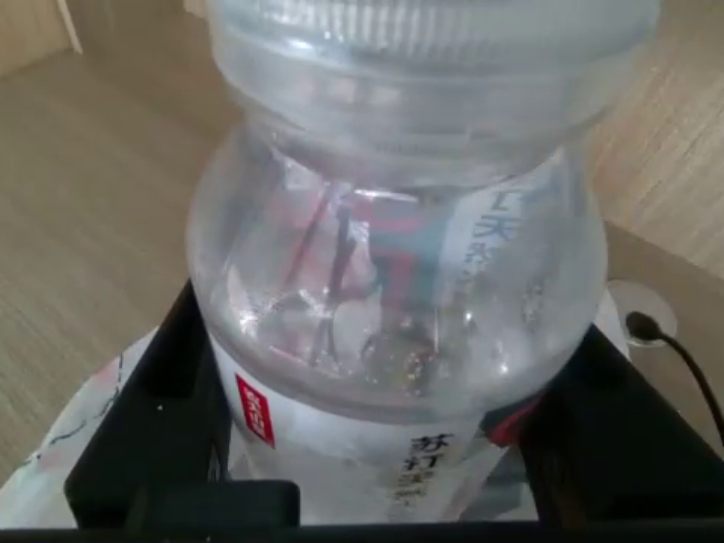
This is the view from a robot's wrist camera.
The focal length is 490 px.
Euclidean distance the point at x=6, y=392 to the point at x=35, y=320 (millimeters): 46
sensor-to-point at x=208, y=73 distance (millimeters): 442
which nearer the point at x=65, y=380 or the point at x=145, y=290: point at x=65, y=380
distance from the point at x=119, y=309 to the point at x=208, y=73 (millimeters): 261
d(the point at x=145, y=290, the point at x=65, y=380) (millimeters): 71
